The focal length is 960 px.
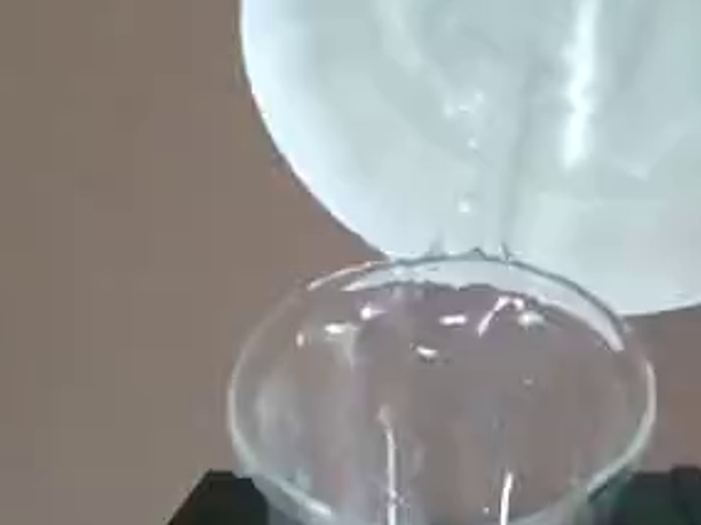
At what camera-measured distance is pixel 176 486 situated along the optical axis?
0.416 meters

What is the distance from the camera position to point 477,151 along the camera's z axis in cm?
20.4

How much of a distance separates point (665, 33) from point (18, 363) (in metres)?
0.280

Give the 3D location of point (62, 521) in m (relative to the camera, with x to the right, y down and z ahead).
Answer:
(-0.128, 0.118, 0.471)

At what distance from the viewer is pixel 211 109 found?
25.8 centimetres

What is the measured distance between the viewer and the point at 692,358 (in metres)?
0.275

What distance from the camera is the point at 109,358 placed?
1.177ft

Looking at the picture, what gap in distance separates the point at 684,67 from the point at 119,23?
140 millimetres

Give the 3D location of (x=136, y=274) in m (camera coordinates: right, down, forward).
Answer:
(-0.066, 0.003, 0.319)

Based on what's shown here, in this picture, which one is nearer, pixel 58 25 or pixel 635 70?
pixel 635 70

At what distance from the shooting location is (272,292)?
307 mm

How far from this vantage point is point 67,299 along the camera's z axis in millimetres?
340

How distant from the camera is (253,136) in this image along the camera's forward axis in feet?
0.857

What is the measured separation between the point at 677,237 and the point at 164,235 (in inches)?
6.46

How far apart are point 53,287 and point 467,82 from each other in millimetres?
188

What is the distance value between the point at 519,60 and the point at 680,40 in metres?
0.034

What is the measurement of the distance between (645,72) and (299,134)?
0.071m

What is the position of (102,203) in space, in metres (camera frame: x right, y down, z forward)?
(-0.072, -0.018, 0.298)

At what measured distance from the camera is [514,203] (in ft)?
0.675
